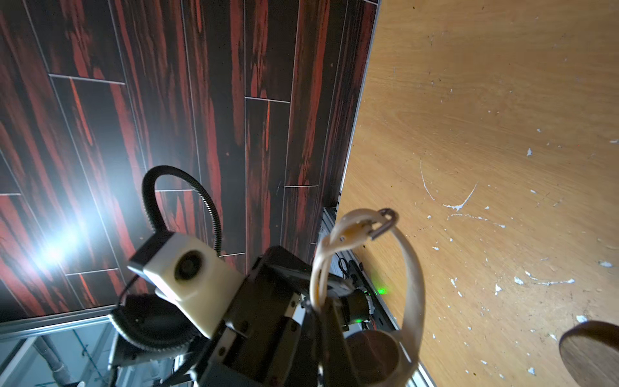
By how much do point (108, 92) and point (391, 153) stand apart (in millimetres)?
572

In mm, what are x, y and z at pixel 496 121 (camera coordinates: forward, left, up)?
(252, -214, 76)

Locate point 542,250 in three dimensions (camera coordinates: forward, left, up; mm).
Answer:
(218, -231, -55)

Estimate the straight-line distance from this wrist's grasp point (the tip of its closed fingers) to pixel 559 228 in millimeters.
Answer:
258

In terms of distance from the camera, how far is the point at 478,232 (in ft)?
0.90

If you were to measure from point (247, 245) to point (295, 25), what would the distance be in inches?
23.16

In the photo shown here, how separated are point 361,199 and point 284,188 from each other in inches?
9.71

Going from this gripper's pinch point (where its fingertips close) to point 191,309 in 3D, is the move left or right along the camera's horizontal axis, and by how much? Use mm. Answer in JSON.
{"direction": "left", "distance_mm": 80}

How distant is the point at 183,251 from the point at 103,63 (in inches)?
19.34

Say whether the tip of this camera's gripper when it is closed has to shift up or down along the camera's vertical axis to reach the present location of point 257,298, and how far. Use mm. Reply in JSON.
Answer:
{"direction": "down", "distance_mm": 26}

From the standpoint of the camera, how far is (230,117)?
1.708 feet

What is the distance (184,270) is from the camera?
0.14 m

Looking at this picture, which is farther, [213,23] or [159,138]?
[159,138]

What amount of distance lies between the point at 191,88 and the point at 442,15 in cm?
47.8

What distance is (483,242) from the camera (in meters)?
0.27

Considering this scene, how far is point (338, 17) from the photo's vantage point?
1.615ft

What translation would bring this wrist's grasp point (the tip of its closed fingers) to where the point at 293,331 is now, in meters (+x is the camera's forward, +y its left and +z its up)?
(0.051, 0.014, -0.038)

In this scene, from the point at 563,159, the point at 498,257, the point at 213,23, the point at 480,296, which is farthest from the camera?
the point at 213,23

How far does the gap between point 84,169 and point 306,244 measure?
622 mm

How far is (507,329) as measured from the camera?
0.813ft

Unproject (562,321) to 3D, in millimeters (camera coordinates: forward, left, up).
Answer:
(206, -237, -115)

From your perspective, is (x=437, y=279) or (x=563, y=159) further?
(x=437, y=279)

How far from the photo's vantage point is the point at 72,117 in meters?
0.43

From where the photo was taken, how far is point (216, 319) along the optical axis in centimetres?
15.2

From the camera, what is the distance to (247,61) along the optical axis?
478mm

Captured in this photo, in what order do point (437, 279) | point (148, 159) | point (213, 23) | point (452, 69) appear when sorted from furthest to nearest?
1. point (148, 159)
2. point (213, 23)
3. point (437, 279)
4. point (452, 69)
